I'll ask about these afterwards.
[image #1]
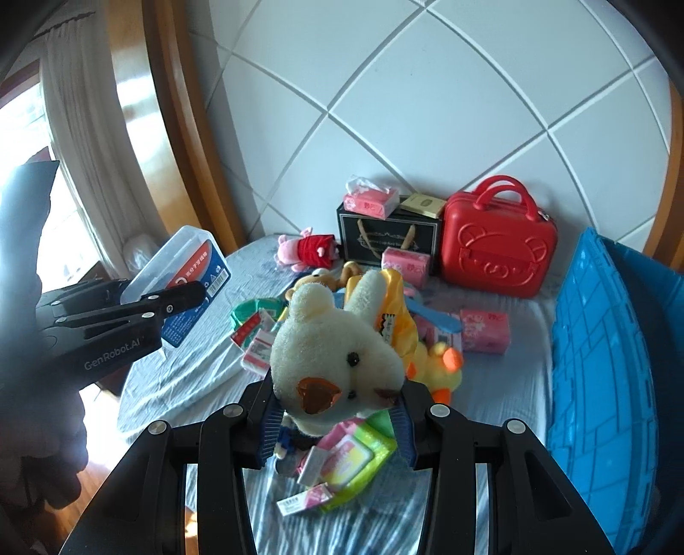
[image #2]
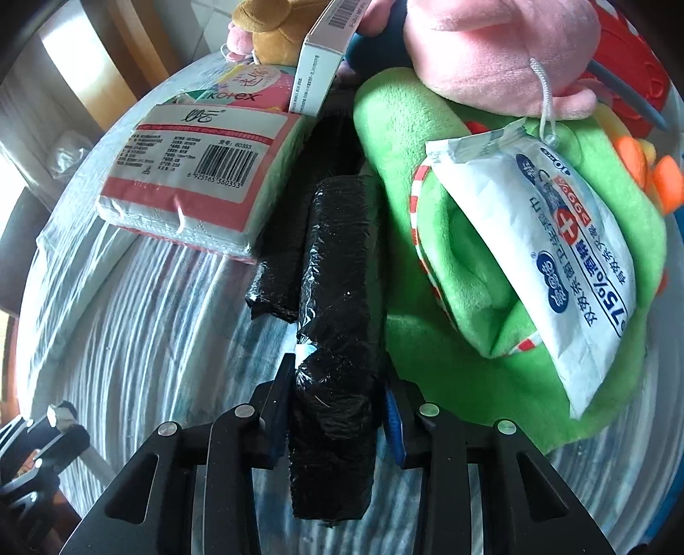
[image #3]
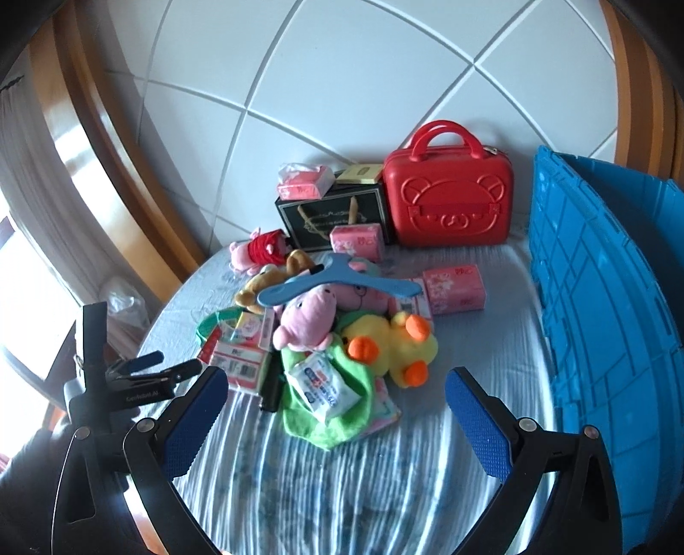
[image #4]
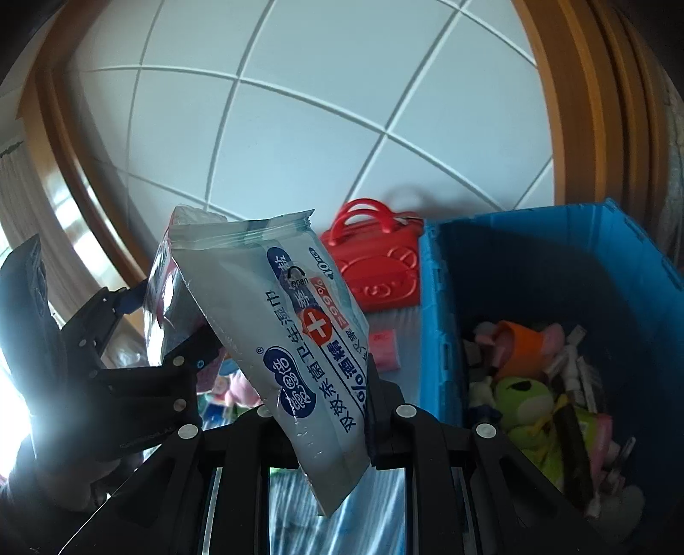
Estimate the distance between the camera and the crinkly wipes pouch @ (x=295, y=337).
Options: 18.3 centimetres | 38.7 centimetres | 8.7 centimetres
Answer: 8.7 centimetres
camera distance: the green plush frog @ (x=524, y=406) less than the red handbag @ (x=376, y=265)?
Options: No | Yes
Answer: Yes
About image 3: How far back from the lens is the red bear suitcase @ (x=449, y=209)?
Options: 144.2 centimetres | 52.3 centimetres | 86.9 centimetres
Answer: 52.3 centimetres
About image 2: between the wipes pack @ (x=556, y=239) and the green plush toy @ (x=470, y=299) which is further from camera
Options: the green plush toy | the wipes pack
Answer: the green plush toy
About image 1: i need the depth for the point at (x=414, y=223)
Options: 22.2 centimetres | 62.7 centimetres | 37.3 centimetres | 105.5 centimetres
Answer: 62.7 centimetres
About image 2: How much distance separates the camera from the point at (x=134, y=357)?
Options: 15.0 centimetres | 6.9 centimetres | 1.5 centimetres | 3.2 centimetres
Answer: 15.0 centimetres
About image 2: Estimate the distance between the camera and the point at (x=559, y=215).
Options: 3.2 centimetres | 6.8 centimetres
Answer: 6.8 centimetres
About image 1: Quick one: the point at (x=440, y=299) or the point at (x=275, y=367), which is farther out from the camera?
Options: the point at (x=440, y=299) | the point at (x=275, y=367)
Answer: the point at (x=440, y=299)
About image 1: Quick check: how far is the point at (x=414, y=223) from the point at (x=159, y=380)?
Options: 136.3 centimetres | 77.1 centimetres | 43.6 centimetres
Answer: 77.1 centimetres
